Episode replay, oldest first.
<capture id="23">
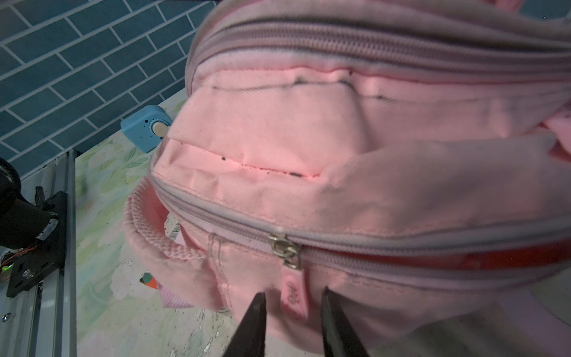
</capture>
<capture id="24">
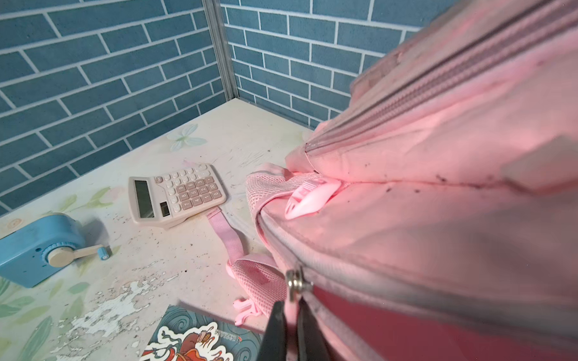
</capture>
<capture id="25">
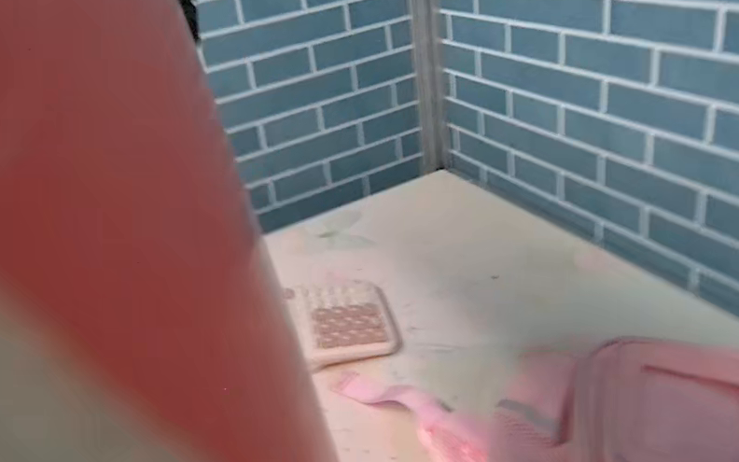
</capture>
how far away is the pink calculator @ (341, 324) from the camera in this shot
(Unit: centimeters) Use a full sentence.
Seen from the camera, the pink calculator @ (341, 324) lies at a depth of 63.6 cm.
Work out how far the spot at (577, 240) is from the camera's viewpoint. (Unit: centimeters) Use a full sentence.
The z-distance from the camera to the spot at (577, 240) is 75.7 cm.
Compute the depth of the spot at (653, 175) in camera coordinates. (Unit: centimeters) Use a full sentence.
The camera is separated from the spot at (653, 175) by 68.7 cm.
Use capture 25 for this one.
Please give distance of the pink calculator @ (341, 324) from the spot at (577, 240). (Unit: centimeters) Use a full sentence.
A string stretched from the pink calculator @ (341, 324) to the spot at (577, 240) would measure 30.5 cm.
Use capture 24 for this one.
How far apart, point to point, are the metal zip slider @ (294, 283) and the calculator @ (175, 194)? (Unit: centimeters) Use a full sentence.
The Euclidean distance from the metal zip slider @ (294, 283) to the calculator @ (175, 194) measures 37.6 cm.
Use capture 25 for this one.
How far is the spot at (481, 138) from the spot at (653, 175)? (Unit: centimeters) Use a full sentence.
As the crow flies, the spot at (481, 138) to the spot at (653, 175) is 28.8 cm.
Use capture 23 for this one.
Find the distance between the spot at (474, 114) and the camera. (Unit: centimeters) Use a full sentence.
The spot at (474, 114) appears at a camera distance of 7.6 cm.
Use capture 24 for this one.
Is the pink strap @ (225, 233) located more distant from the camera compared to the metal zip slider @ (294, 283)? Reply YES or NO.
YES.
